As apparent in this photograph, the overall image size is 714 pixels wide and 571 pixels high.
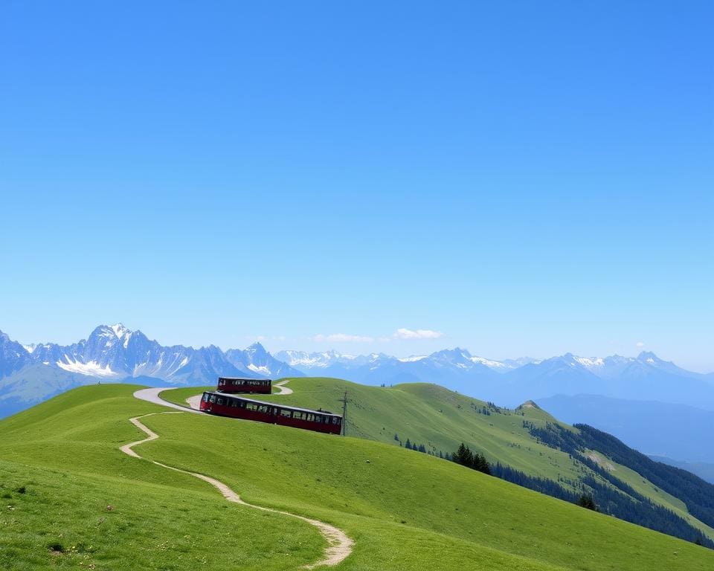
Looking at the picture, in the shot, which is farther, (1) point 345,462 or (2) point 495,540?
(1) point 345,462

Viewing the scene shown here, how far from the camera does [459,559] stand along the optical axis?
33.8 meters

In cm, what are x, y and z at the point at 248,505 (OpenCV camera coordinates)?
(-853, 1739, 3978)

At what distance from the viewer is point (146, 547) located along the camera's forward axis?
2572 cm

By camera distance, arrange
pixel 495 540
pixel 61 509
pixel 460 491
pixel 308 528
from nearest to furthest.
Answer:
pixel 61 509 → pixel 308 528 → pixel 495 540 → pixel 460 491

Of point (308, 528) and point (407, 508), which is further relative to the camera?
point (407, 508)

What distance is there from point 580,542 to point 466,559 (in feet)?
137

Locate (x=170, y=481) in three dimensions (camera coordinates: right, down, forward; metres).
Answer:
(-17.31, 18.21, 46.88)

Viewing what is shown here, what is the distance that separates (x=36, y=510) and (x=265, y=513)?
15860mm

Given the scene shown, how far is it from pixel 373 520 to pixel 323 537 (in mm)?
13954

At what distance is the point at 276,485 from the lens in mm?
55469

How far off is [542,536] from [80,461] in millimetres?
56147

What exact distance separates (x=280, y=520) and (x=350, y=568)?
970 centimetres

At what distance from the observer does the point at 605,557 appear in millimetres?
63750

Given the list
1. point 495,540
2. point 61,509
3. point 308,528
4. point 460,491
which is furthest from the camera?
point 460,491

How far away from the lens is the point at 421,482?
73.8 m

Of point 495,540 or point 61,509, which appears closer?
point 61,509

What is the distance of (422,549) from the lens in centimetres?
3447

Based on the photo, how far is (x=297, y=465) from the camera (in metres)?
68.1

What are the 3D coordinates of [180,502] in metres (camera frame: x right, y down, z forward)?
(-12.42, 15.24, 35.47)

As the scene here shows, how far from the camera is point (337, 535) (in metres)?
35.9

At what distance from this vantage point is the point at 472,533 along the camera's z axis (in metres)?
61.5

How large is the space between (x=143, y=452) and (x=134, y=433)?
427 inches
